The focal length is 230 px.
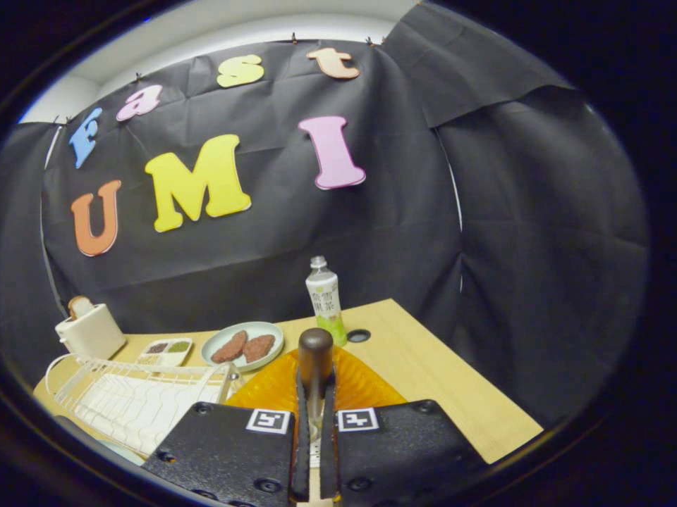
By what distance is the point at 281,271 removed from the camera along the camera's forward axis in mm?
694

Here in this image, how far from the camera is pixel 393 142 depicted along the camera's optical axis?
718mm

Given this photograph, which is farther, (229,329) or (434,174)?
(434,174)

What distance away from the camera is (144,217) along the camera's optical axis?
1.803 feet

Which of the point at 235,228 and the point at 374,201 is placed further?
the point at 374,201

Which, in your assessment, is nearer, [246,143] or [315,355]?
[315,355]

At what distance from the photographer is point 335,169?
2.284 feet

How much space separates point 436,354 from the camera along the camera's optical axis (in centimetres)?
35.3

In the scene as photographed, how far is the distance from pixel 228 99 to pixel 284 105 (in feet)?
0.729

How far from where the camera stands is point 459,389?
0.792 feet

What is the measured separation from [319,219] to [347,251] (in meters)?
0.149

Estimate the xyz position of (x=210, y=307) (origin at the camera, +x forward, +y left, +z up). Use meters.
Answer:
(0.641, 0.416, -0.203)

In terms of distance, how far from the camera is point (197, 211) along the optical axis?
0.608 meters

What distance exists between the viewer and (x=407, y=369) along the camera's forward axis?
0.329 m

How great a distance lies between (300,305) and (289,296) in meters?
0.048

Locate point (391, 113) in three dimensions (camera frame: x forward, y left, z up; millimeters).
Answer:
(696, -220, 620)

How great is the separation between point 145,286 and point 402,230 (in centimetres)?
94.0

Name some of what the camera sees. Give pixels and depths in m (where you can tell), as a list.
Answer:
- pale green plate [275,331]: 0.518 m
- small condiment tray [165,350]: 0.421 m
- small bottle [326,300]: 0.417 m
- white wire dish rack [141,398]
- white box [89,329]
- wooden table [458,394]: 0.230 m
